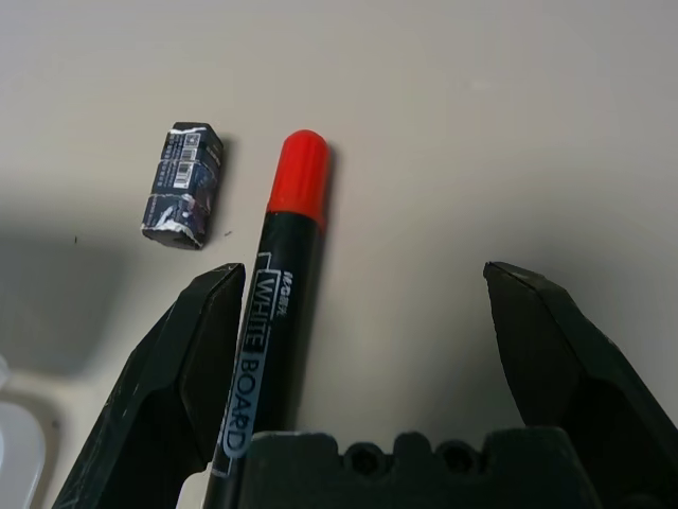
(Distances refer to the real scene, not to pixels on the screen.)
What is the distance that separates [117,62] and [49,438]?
148 millimetres

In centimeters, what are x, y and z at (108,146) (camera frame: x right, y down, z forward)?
(-8.7, -4.2, 16.2)

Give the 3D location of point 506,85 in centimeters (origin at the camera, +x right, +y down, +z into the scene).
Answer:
(6.1, -6.0, 14.6)

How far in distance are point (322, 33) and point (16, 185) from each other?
0.440 ft

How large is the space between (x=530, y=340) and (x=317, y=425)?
60mm

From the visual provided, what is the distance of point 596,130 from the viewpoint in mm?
135

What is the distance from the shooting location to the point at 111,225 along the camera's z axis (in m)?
0.15

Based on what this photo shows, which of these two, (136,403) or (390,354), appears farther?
(390,354)

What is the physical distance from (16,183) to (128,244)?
0.06 meters

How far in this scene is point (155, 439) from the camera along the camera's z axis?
7.2cm

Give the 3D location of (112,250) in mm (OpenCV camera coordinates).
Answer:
(-77, -2, 145)

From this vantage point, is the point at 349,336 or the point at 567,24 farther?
the point at 567,24

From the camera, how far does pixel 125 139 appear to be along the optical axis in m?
0.16

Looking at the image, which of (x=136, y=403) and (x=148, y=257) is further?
(x=148, y=257)

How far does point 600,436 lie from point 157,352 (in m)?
0.08

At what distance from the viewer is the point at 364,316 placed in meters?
0.12

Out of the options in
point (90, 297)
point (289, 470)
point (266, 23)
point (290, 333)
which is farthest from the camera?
point (266, 23)

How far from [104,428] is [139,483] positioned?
11 mm

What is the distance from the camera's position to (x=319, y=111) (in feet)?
0.50

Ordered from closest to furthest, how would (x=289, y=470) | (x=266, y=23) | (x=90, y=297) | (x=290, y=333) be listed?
(x=289, y=470) < (x=290, y=333) < (x=90, y=297) < (x=266, y=23)

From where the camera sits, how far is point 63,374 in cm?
13.2

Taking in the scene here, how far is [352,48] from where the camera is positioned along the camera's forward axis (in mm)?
162

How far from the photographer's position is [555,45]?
149 mm
